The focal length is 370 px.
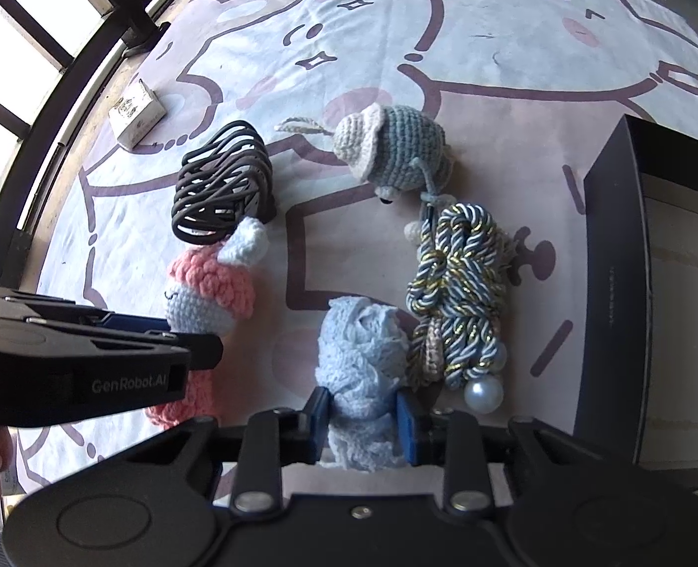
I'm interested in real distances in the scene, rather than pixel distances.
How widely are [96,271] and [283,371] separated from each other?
0.685ft

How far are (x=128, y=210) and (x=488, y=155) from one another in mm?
293

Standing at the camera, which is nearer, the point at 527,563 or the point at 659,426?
the point at 527,563

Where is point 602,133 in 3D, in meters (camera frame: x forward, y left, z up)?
(0.204, -0.180, 0.112)

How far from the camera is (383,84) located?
25.1 cm

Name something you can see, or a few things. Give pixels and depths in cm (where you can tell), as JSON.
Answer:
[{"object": "grey-blue crocheted elephant", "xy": [398, 152], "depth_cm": 18.0}, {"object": "twisted blue-and-gold cord", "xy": [462, 298]}, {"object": "dark open box", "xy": [611, 278], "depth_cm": 14.9}]

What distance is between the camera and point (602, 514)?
42mm

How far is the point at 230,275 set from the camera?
0.624 feet

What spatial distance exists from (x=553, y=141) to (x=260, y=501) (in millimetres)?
257

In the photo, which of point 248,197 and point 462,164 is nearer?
point 248,197

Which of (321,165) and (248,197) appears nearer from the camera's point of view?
(248,197)

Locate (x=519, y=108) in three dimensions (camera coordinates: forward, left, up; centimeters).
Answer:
(22.2, -11.9, 12.6)

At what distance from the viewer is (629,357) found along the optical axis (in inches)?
4.68

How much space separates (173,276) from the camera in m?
0.191

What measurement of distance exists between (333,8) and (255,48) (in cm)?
9.0

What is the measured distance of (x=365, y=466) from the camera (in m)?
0.132

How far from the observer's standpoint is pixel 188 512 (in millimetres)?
49

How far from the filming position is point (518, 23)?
0.250 meters
